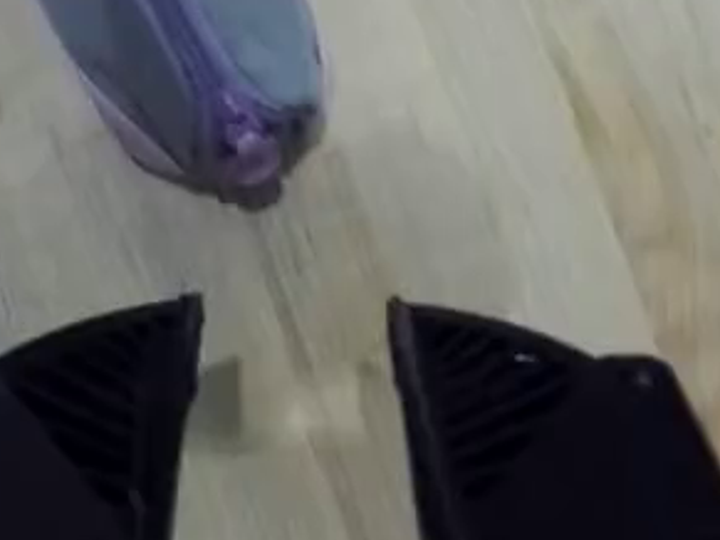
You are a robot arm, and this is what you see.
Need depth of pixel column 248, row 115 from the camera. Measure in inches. 10.6 inches
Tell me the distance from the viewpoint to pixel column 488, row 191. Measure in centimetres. 35.8 centimetres
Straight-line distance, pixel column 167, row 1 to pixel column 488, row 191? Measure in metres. 0.156 metres
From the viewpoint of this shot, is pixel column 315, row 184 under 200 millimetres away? No
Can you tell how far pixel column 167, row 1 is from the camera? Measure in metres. 0.253 metres
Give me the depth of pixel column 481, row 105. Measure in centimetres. 36.0 centimetres
